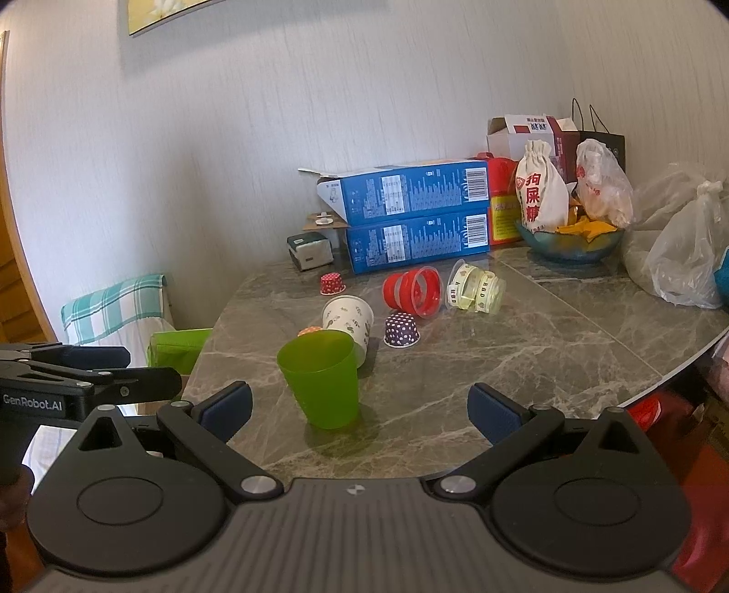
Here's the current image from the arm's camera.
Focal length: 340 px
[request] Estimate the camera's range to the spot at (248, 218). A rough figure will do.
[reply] Around 90 cm
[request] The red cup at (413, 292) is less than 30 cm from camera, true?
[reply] No
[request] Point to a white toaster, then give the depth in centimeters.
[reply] The camera can't see the white toaster from here.
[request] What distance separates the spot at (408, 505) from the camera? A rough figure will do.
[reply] Around 5 cm
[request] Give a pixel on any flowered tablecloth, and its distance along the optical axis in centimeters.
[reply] I don't see the flowered tablecloth anywhere in the frame.
